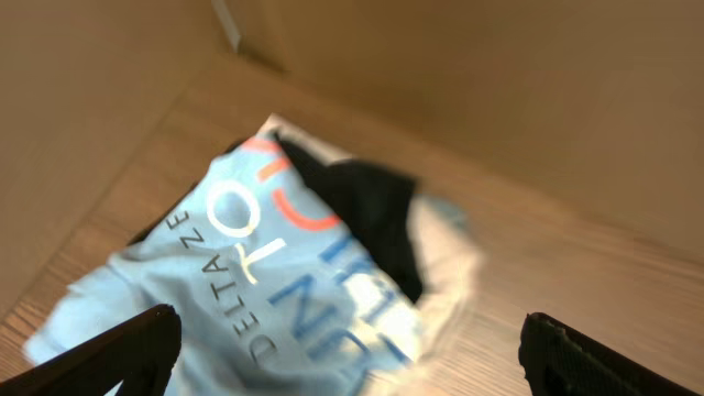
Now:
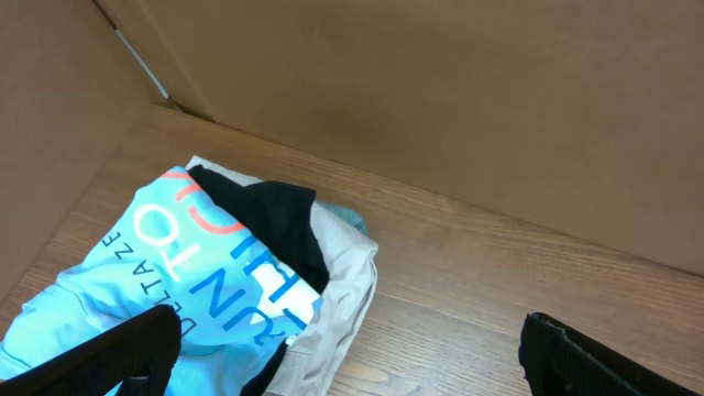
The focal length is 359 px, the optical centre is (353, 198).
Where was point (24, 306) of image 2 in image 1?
[70, 287]
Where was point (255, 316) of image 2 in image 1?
[345, 341]
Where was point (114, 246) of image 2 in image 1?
[181, 231]
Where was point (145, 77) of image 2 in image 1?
[219, 17]
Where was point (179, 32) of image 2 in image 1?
out of view
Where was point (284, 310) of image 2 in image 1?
[379, 335]
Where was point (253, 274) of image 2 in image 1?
[345, 285]
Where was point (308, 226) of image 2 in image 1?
[404, 223]
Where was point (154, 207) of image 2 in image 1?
[232, 186]
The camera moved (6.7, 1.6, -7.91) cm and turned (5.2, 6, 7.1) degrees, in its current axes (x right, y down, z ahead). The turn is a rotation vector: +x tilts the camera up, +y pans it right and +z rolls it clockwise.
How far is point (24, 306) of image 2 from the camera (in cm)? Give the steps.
Same point in image 1: (70, 287)
Lens distortion: small
Without the rotation = (70, 287) rotated by (-5.2, -6, -7.1) degrees = (10, 375)
Disparity in y = 375 - 306 = 69 px
Pixels from centre = 375 - 198 = 177 px
Depth = (focal length * move down - pixels from centre * move ahead) / disparity = (359 * 1.6 - 177 * (-7.91)) / 69 = (574.4 - (-1400.07)) / 69 = 1974.47 / 69 = 28.6 cm
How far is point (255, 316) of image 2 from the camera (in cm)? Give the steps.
Same point in image 1: (345, 341)
Lens distortion: small
Without the rotation = (345, 341) rotated by (-5.2, -6, -7.1) degrees = (327, 383)
Disparity in x = 327 - 255 = 72 px
Pixels from centre = 327 - 353 = -26 px
Depth = (focal length * move right - pixels from centre * move ahead) / disparity = (359 * 6.7 - (-26) * (-7.91)) / 72 = (2405.3 - 205.66) / 72 = 2199.64 / 72 = 30.6 cm
